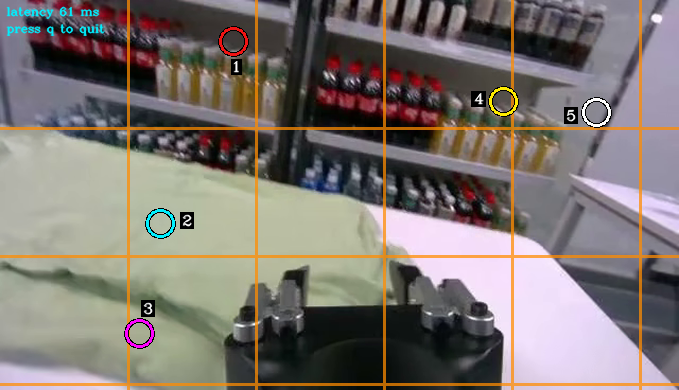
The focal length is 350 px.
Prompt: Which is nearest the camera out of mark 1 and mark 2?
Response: mark 2

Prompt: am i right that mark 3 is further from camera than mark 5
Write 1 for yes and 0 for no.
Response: 0

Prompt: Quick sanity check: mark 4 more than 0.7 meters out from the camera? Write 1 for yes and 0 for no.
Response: 1

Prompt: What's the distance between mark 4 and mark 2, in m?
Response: 1.50

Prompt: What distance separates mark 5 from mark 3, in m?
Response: 1.33

